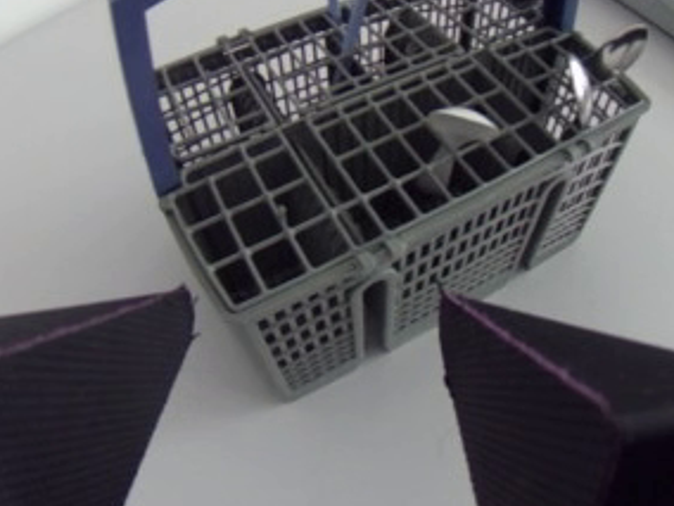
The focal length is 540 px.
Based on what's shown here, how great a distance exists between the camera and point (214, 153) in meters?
0.218

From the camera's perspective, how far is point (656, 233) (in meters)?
0.320

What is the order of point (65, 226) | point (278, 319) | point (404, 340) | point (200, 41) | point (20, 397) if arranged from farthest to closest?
point (200, 41), point (65, 226), point (404, 340), point (278, 319), point (20, 397)

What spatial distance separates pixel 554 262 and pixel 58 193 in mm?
354

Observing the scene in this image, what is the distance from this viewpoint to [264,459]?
0.268 meters

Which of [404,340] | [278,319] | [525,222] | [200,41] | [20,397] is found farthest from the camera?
[200,41]

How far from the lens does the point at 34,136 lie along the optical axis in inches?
15.92

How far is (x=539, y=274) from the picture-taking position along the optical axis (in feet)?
1.026

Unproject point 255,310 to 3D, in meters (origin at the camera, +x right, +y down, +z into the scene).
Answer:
(-0.029, 0.021, 0.189)

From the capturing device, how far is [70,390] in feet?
0.209

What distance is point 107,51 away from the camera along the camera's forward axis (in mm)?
459

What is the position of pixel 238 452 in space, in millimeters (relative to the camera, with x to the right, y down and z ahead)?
(-52, 107, 270)

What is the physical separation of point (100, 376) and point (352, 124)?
0.174m

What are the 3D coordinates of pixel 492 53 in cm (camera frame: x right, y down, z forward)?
(7.6, -9.5, 24.1)

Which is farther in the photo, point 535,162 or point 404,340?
point 404,340

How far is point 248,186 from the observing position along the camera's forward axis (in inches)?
8.49

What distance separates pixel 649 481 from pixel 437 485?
24.0cm

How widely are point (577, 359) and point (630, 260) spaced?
304mm

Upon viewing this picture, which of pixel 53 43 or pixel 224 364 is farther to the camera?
pixel 53 43

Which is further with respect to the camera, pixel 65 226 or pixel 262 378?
pixel 65 226

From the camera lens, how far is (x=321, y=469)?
264mm

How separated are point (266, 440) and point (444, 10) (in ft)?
0.819

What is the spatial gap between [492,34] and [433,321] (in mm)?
159
